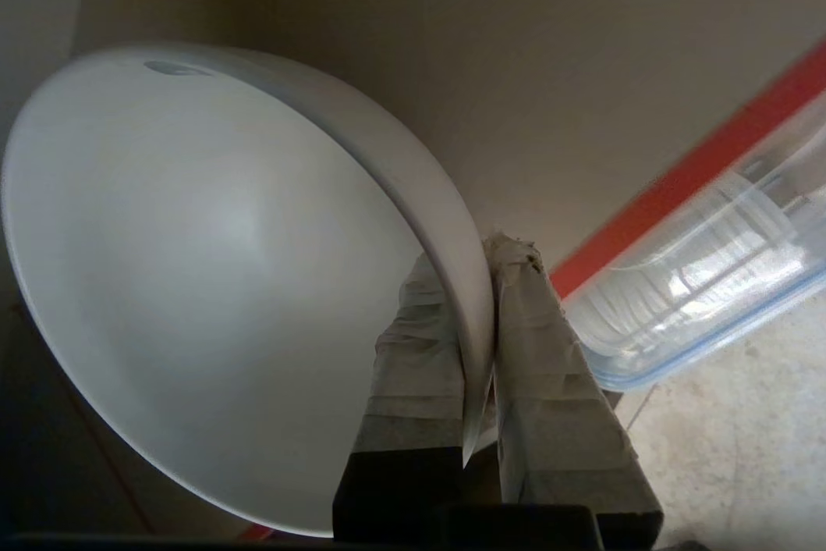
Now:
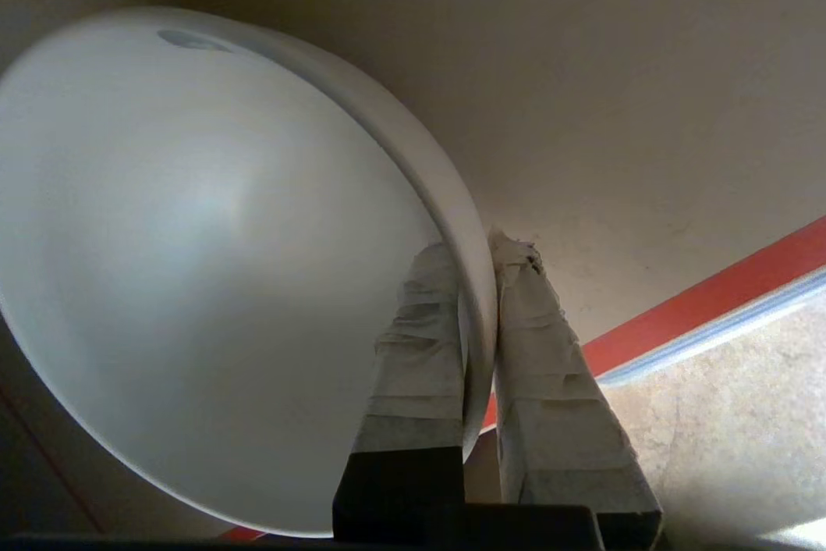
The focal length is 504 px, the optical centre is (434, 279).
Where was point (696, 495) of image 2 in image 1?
[769, 536]
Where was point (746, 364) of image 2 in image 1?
[807, 386]
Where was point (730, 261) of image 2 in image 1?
[651, 172]
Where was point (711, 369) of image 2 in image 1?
[768, 393]
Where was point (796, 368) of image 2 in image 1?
out of view
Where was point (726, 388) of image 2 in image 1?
[787, 413]
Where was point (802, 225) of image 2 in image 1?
[702, 130]
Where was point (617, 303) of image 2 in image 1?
[565, 224]
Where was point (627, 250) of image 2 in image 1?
[566, 175]
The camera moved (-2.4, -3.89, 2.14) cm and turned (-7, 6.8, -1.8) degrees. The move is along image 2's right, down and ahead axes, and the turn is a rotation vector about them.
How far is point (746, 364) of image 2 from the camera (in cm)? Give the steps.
In image 1: (807, 386)
Lens distortion: small
With the camera's turn undone = (807, 386) rotated by (7, -6.8, 1.8) degrees = (714, 327)
Shift in y = 327 − 364 = -37 px
Pixels from centre = 327 − 279 = 48 px
Depth = (focal length × move down − pixels from centre × move ahead) ÷ shift = (504 × (-3.89) − 48 × 2.14) ÷ (-37) = (-1960.56 − 102.72) ÷ (-37) = -2063.28 ÷ (-37) = 55.8 cm
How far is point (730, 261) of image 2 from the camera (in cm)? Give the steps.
In image 1: (651, 172)
Lens distortion: small
With the camera's turn undone = (651, 172) rotated by (7, -6.8, 1.8) degrees = (593, 118)
Shift in y = 118 − 261 = -143 px
Pixels from centre = 118 − 279 = -161 px
Depth = (focal length × move down − pixels from centre × move ahead) ÷ shift = (504 × (-3.89) − (-161) × 2.14) ÷ (-143) = (-1960.56 − (-344.54)) ÷ (-143) = -1616.02 ÷ (-143) = 11.3 cm
